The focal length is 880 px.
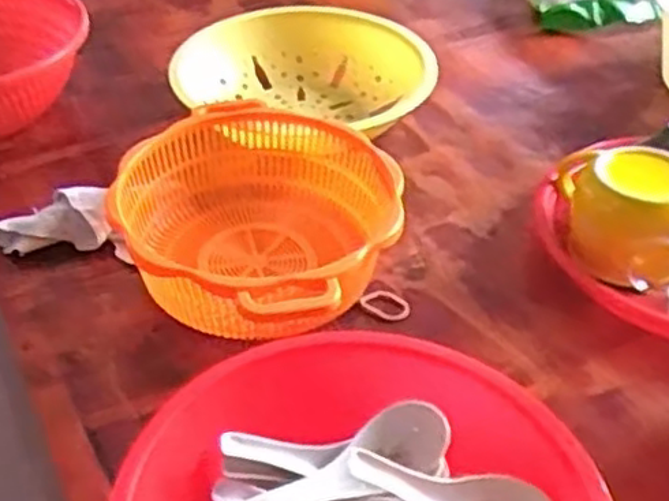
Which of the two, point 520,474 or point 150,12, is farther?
point 150,12

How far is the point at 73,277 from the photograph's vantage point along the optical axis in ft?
2.305

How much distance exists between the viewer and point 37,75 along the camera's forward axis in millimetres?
784

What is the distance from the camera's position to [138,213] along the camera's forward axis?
0.735 m

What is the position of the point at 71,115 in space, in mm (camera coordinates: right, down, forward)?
(-276, -142, 902)

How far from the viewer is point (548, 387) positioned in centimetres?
62.0

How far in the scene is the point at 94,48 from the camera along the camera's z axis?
98.6cm

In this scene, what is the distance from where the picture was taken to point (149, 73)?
964mm

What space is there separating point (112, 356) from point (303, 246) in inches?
7.37

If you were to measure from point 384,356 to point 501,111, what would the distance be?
517 millimetres

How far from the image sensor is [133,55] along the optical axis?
3.268 feet

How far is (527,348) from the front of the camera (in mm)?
651

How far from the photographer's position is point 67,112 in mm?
902

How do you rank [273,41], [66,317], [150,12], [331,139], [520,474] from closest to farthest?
[520,474] < [66,317] < [331,139] < [273,41] < [150,12]

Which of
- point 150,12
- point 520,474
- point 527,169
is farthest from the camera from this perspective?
point 150,12

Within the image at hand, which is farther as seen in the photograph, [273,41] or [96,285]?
[273,41]

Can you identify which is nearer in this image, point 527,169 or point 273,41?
point 527,169

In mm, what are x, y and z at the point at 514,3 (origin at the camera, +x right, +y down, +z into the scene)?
(223, -309, 1110)

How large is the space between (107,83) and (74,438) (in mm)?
485

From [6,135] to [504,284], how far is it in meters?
0.494

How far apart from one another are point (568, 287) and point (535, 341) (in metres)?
0.066

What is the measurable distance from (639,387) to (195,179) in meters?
0.397

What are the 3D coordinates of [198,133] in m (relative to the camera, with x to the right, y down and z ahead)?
(-0.116, -0.100, 0.740)
